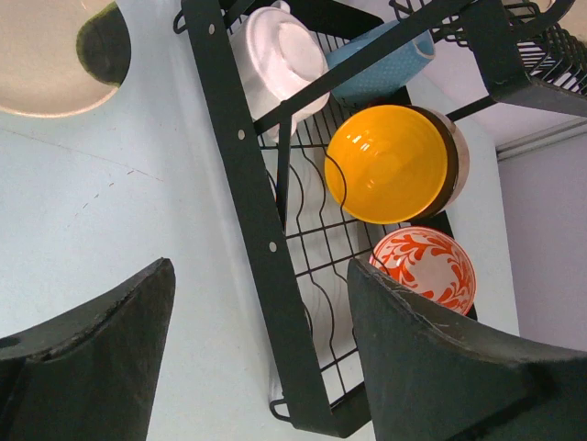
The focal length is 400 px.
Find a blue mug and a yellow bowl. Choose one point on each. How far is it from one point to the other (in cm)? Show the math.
Blue mug: at (385, 77), depth ~ 43.2 cm
Yellow bowl: at (385, 161), depth ~ 43.2 cm
Offset in the image plane ~ 9.2 cm
Depth offset = 43.2 - 43.2 = 0.0 cm
Straight-line distance = sqrt(offset in the image plane**2 + depth offset**2) = sqrt(9.2**2 + 0.0**2) = 9.2 cm
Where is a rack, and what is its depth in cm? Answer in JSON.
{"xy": [304, 238], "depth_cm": 39.1}
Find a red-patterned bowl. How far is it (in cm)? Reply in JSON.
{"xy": [418, 254], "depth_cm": 45.4}
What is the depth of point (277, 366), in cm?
32.7
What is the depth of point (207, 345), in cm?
32.3
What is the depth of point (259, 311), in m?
0.364
